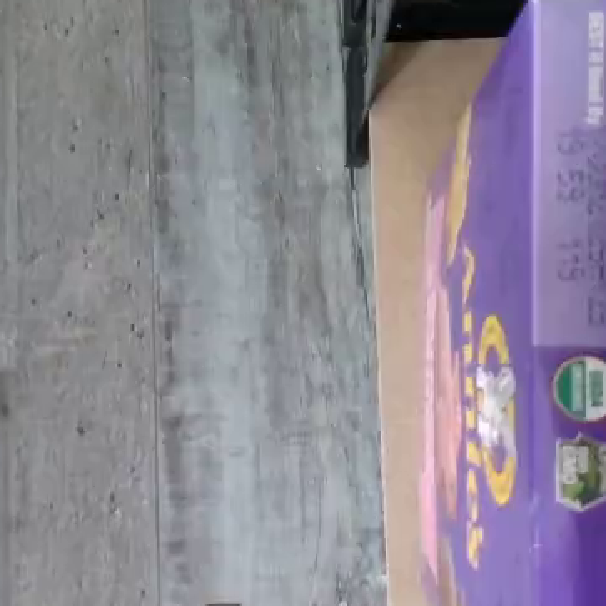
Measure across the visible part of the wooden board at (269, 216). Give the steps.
Actual size ~ 8.6 cm
Opposite edges: (154, 219), (354, 215)
Size in pixels = sqrt((354 - 154)**2 + (219 - 215)**2) = 200 px
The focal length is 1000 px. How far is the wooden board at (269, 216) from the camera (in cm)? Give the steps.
Distance = focal length * actual size / size in pixels = 1000 * 8.6 / 200 = 43.0 cm
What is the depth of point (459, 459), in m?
0.225
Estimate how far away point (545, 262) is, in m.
0.157
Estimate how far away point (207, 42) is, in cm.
44.3
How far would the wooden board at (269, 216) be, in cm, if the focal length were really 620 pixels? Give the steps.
Distance = focal length * actual size / size in pixels = 620 * 8.6 / 200 = 26.7 cm
